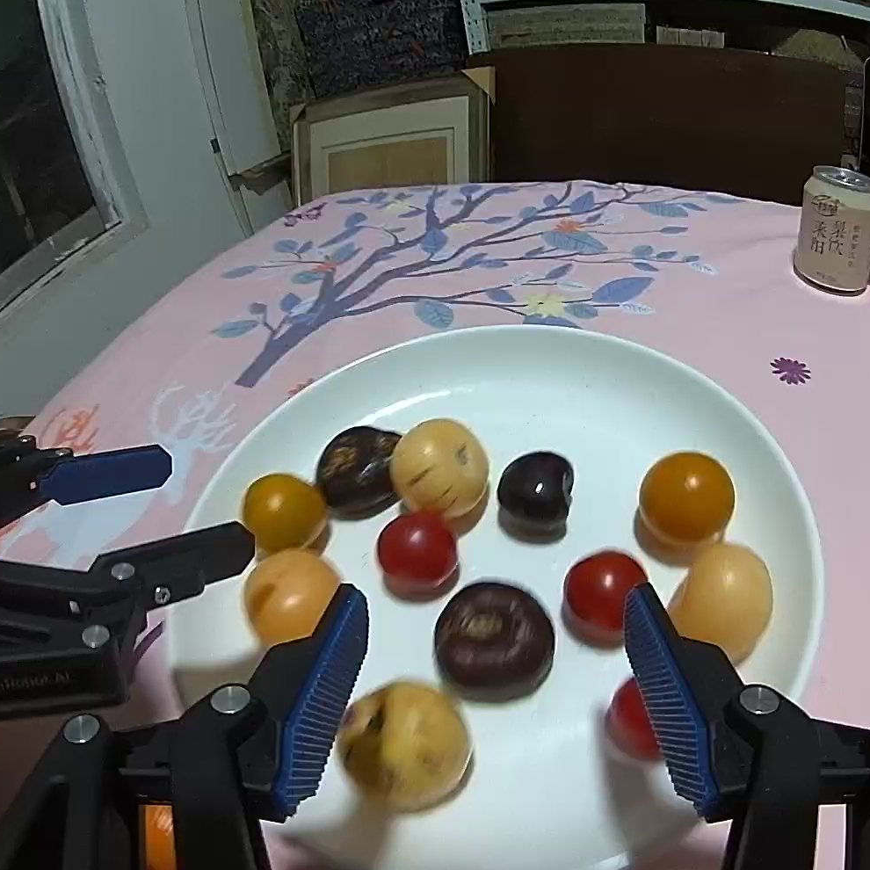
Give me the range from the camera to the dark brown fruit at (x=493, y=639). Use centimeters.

17.1 cm

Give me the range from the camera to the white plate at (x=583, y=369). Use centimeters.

27.1 cm

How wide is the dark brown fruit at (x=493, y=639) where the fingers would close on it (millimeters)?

41 mm

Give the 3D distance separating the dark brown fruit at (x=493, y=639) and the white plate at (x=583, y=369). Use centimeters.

15.1 cm

